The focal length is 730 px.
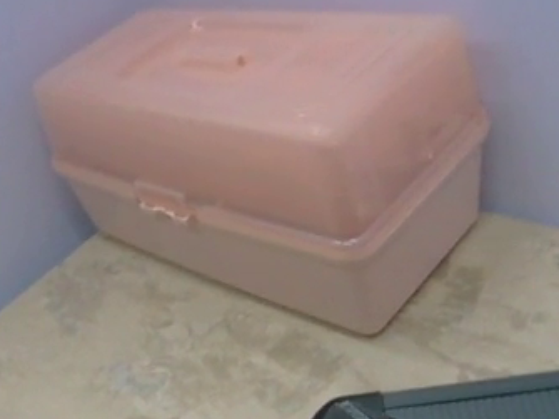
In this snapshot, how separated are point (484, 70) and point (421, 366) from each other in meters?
0.256

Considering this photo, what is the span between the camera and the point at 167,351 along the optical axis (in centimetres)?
68.9

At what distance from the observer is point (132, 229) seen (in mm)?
790

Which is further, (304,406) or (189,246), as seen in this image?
(189,246)

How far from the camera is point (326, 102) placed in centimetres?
56.5

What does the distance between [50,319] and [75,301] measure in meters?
0.035

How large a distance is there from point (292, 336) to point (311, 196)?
0.532ft

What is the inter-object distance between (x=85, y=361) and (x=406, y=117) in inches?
14.97

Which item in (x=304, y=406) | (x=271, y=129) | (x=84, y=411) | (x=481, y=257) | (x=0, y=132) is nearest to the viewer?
(x=271, y=129)

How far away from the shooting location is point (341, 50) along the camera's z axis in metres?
0.625

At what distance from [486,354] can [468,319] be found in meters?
0.042

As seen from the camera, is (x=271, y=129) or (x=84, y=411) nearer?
(x=271, y=129)

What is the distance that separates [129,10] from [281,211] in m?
0.424

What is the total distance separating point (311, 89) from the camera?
23.14 inches

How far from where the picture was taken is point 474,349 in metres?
0.616

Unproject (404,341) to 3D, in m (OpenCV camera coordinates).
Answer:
(0.101, 0.111, 0.637)

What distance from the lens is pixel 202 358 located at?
0.671m

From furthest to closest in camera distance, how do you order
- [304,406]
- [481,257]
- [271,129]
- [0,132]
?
[0,132], [481,257], [304,406], [271,129]

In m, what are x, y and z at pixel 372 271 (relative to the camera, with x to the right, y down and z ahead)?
(0.070, 0.049, 0.593)

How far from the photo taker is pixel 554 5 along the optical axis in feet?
1.963

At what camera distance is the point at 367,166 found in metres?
0.560

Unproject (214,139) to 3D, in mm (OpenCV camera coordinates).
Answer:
(-56, -58, 603)

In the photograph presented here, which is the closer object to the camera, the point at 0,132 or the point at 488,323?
the point at 488,323
